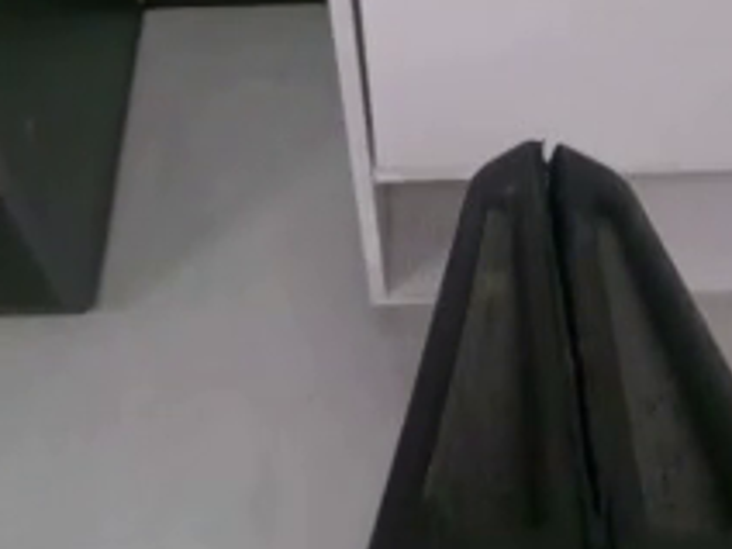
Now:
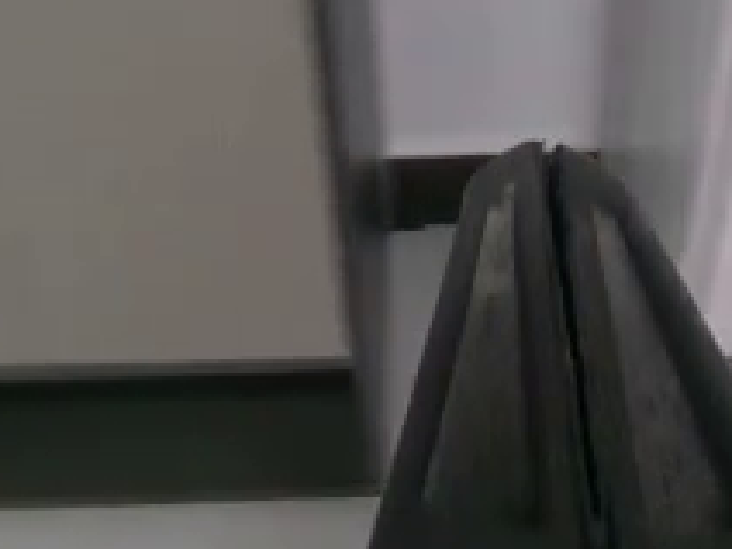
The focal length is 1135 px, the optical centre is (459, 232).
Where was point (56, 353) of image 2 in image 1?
out of view
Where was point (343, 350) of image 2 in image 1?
out of view
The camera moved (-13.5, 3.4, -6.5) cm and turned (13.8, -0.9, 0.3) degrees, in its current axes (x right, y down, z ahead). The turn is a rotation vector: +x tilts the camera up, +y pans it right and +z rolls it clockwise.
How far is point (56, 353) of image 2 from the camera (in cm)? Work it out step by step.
Same point in image 1: out of view, so can't triangulate
Estimated depth ≈ 51.9 cm
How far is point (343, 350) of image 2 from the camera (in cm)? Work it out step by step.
Same point in image 1: out of view, so can't triangulate
Estimated depth ≈ 52.5 cm
